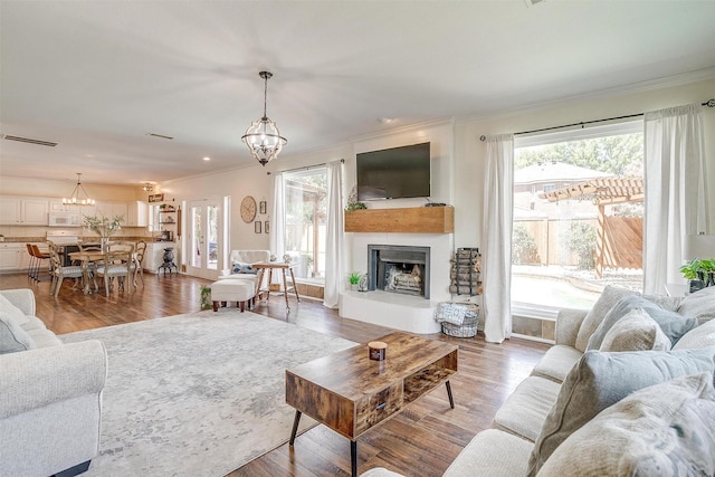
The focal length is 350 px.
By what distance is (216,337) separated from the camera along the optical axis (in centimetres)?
416

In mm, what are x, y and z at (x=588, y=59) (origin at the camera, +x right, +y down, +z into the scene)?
(1942, -1505, 2977)

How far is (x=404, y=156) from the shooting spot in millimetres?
4891

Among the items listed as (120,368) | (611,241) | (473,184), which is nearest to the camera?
(120,368)

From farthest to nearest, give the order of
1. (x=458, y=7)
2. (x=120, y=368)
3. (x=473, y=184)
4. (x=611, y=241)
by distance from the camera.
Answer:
(x=473, y=184)
(x=611, y=241)
(x=120, y=368)
(x=458, y=7)

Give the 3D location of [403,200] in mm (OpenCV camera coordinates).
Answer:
(665, -545, 5070)

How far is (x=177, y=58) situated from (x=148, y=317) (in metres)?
3.69

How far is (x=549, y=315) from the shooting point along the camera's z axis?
409 centimetres

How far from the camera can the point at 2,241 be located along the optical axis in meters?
9.47

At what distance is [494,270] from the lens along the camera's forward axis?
4.23 m

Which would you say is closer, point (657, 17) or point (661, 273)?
point (657, 17)

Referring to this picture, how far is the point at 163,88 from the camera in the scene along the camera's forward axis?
3.62 metres

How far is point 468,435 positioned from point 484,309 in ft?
7.77

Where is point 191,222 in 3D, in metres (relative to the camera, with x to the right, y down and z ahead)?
(-4.44, -0.42, 9.45)

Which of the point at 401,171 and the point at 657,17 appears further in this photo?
the point at 401,171

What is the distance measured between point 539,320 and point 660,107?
246 centimetres

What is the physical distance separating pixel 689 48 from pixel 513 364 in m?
3.01

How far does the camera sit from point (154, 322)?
480 cm

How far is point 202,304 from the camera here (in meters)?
5.52

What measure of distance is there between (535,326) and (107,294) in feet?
23.5

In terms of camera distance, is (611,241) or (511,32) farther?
(611,241)

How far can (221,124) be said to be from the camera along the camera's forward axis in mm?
4832

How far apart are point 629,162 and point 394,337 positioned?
123 inches
